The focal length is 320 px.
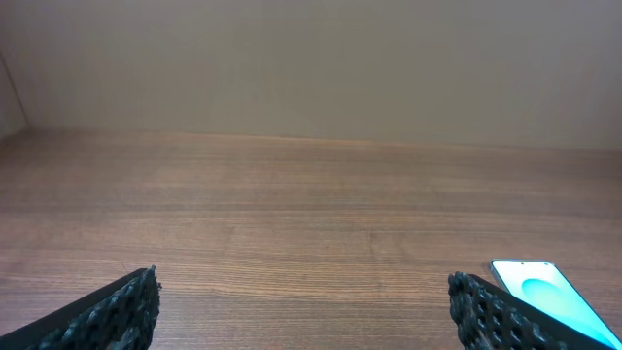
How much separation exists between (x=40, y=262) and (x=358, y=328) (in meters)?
0.333

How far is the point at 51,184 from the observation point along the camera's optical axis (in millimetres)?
460

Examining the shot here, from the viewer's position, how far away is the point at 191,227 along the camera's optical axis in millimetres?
386

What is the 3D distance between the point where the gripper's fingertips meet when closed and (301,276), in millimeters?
239

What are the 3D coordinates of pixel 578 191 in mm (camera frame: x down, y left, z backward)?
(23, -424, -495)

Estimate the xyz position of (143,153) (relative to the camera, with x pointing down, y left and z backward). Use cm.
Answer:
(-4.1, 29.9, -55.8)

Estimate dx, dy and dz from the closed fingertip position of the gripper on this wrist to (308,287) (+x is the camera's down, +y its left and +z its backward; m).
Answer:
(0.076, 0.002, -0.217)

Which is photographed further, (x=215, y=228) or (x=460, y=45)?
(x=460, y=45)

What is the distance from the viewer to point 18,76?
59.4cm

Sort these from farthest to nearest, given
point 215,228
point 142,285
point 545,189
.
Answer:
point 545,189
point 215,228
point 142,285

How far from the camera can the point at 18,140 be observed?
0.589m

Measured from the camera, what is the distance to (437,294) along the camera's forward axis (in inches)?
12.24

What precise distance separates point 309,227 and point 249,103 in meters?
0.321

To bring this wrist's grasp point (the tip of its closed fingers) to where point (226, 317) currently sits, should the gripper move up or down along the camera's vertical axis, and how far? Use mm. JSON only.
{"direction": "down", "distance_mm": 92}

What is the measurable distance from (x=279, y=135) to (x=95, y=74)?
14.32 inches

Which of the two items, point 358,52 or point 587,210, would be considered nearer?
point 587,210

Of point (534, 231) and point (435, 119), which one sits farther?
point (435, 119)

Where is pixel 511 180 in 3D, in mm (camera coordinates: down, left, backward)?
(7, -332, -518)

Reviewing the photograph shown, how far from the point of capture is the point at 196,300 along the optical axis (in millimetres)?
293

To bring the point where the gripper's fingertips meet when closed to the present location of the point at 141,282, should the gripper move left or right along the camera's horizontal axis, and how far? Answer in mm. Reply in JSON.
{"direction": "left", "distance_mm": 46}

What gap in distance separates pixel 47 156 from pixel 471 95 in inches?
30.43

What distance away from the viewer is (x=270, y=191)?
1.520 ft

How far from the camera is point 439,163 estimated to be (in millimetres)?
562

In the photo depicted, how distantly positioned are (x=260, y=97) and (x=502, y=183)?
45.0cm

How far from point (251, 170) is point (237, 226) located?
5.72 inches

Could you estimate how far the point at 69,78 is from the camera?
0.593 m

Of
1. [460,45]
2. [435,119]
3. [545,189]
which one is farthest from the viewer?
[435,119]
